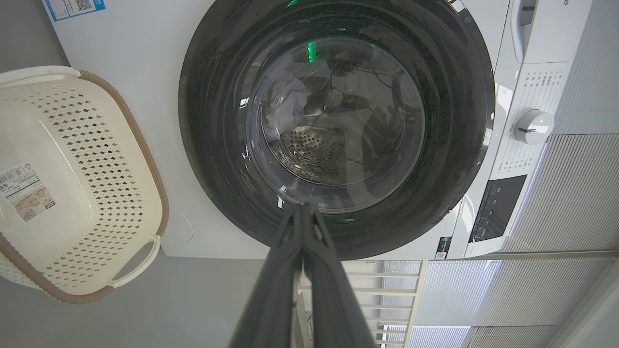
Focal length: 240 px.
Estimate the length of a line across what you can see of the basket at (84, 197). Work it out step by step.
Real size ≈ 29.4 cm
Endpoints: (84, 72), (84, 302)
Apparent size = 302 − 72 = 230 px
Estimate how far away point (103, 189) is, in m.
0.42
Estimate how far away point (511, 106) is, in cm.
32.9
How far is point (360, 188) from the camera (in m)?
0.44
